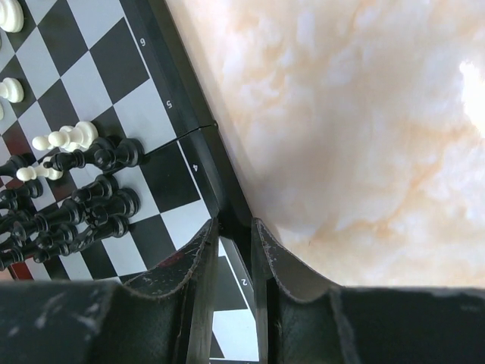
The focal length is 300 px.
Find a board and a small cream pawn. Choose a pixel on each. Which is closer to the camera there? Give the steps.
Board: at (88, 61), depth ≈ 16.5 cm
Small cream pawn: at (16, 87), depth ≈ 20.1 cm
Comparison: 16.5 < 20.1
Answer: board
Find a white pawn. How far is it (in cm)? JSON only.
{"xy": [83, 134], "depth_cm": 17.3}
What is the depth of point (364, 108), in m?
0.12
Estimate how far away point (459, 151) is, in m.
0.11
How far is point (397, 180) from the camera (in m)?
0.12
